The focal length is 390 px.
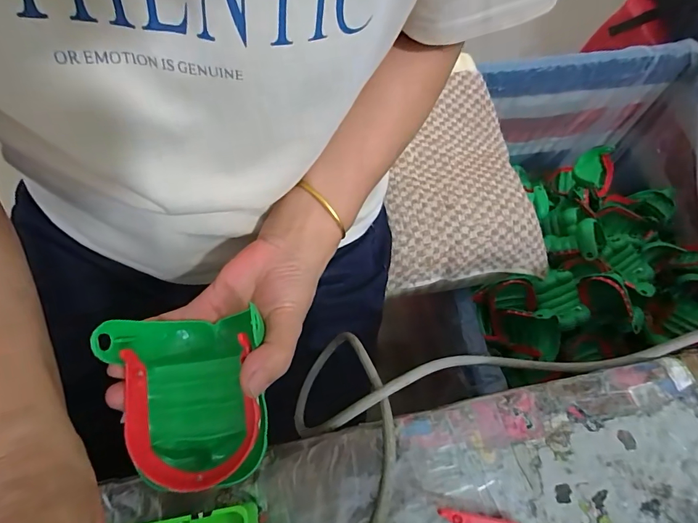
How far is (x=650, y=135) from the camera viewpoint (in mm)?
840

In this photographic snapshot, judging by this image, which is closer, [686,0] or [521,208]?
[521,208]

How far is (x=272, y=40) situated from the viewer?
0.186 meters

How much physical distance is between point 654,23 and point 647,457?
1.053 m

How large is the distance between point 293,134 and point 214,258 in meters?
0.153

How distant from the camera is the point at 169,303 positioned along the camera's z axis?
0.403 meters

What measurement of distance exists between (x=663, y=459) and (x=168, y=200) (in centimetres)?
34.7

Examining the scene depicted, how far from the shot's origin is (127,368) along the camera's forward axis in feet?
0.737

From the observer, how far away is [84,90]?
188 millimetres

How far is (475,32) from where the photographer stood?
11.12 inches

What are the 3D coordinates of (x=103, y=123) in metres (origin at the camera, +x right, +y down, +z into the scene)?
(-0.126, -0.070, 0.201)

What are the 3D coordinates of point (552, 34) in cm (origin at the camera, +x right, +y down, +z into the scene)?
(52.9, -59.0, 102.1)

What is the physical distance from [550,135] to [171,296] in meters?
0.873

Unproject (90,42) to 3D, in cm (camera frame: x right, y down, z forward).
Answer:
(-11.7, -9.9, 17.8)

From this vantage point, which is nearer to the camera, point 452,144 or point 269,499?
point 269,499

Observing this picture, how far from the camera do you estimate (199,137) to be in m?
0.227

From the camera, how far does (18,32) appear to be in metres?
0.164

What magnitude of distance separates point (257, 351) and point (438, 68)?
269 millimetres

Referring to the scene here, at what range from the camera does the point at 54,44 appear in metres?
0.173

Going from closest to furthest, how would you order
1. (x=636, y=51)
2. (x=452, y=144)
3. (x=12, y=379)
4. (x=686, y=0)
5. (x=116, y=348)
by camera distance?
(x=12, y=379) → (x=116, y=348) → (x=452, y=144) → (x=636, y=51) → (x=686, y=0)

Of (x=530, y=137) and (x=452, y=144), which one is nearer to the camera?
(x=452, y=144)

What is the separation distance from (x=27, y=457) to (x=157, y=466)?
7.0 centimetres

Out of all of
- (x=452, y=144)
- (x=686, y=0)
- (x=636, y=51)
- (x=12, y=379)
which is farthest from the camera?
(x=686, y=0)
